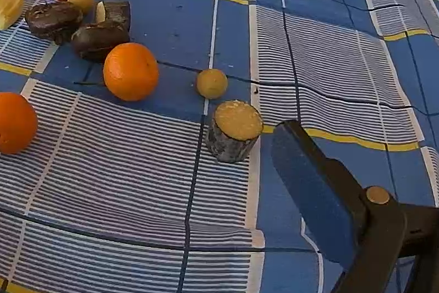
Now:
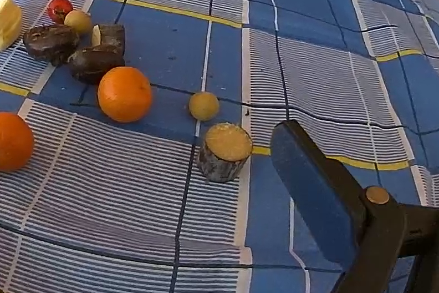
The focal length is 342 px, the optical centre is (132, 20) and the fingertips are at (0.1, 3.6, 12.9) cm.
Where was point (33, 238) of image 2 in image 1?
[38, 224]
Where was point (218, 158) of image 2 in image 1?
[227, 137]
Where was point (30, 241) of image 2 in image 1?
[35, 227]
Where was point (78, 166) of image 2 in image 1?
[83, 147]
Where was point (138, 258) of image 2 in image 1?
[147, 242]
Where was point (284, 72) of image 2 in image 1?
[292, 51]
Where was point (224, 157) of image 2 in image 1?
[234, 136]
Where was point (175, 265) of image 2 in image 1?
[185, 249]
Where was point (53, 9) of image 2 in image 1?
out of view
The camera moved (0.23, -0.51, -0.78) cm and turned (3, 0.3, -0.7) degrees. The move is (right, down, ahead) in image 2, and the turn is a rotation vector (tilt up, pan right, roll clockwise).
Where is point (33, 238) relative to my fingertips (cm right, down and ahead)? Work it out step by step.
Match in image 1: (38, 224)
Lens distortion: too large to triangulate
Estimated depth: about 16.7 cm
Right of the camera: about -5.9 cm
Down from the camera: about 12.9 cm
Offset = (right, down, depth) - fingertips = (-5.9, 12.9, 16.7) - (0.1, 3.6, 12.9) = (-6.0, 9.3, 3.8) cm
Between the fingers? no
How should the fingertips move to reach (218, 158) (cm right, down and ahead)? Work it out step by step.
Match in image 1: (227, 137)
Lens distortion: too large to triangulate
Estimated depth: about 20.3 cm
Right of the camera: about 5.5 cm
Down from the camera: about 8.9 cm
Offset = (right, down, depth) - fingertips = (5.5, 8.9, 20.3) - (0.1, 3.6, 12.9) = (5.4, 5.3, 7.4) cm
Between the fingers? no
